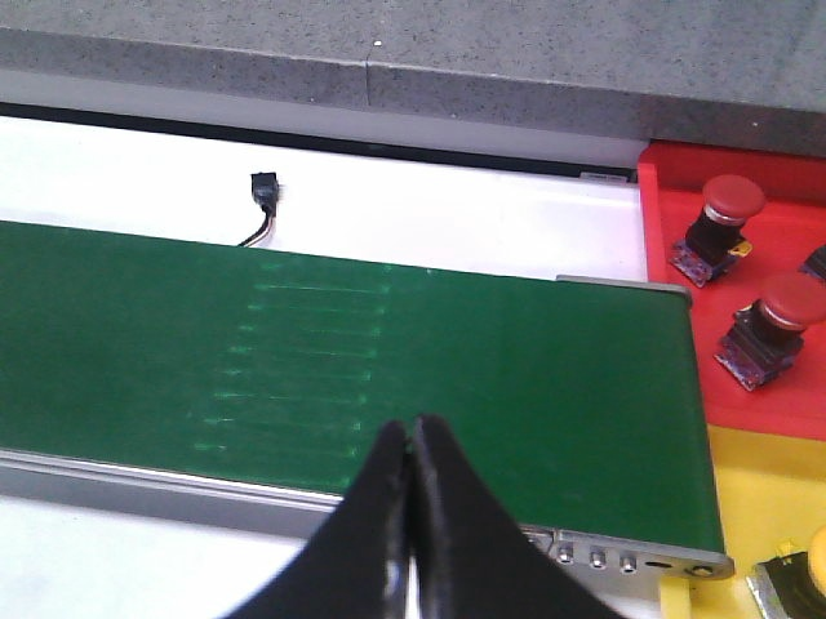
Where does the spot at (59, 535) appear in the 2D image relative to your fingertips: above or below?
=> below
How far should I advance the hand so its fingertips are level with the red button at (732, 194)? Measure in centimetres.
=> approximately 31.1 centimetres
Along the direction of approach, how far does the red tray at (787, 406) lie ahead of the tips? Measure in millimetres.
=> approximately 254 millimetres
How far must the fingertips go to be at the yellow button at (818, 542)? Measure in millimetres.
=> approximately 252 millimetres
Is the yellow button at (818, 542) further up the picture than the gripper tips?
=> no
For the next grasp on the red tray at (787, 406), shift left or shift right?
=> right
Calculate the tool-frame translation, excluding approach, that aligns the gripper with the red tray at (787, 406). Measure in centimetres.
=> right: 23.1 centimetres; down: 13.5 centimetres
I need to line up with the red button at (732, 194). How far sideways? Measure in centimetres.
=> right: 20.2 centimetres
